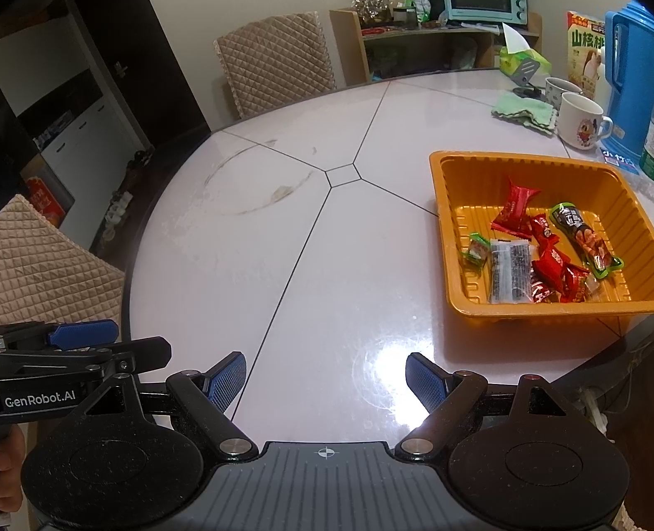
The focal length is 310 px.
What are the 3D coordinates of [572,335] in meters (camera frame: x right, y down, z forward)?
(0.243, 0.065, 0.230)

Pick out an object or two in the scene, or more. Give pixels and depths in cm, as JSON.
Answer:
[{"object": "orange tray", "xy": [446, 211], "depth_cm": 27.0}, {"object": "wrapped snacks", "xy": [545, 259], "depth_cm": 24.9}, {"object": "green cloth", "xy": [525, 112], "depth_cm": 43.1}, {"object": "round white table", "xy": [285, 228], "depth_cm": 40.3}]

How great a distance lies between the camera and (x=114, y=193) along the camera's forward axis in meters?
2.146

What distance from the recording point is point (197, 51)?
1.100 m

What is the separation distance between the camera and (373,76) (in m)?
1.098

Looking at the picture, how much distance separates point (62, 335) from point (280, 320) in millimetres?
214

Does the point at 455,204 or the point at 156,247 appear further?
the point at 156,247

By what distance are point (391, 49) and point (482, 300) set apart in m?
1.478

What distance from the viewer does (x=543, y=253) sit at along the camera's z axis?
0.259 m

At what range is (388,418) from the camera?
0.770 ft

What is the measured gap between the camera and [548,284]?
0.813 feet

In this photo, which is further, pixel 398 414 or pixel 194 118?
pixel 194 118

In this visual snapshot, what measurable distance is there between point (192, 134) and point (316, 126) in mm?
2598

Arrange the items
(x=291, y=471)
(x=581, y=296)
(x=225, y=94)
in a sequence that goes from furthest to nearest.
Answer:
(x=225, y=94), (x=581, y=296), (x=291, y=471)

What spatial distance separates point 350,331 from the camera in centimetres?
29.4

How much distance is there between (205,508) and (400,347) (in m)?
0.254

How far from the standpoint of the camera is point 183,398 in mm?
73

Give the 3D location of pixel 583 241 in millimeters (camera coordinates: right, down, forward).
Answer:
(287, -32, 259)
